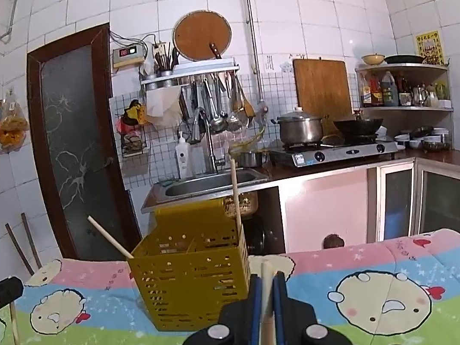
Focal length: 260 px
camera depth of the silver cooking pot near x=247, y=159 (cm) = 157.7
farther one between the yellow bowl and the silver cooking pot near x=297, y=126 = yellow bowl
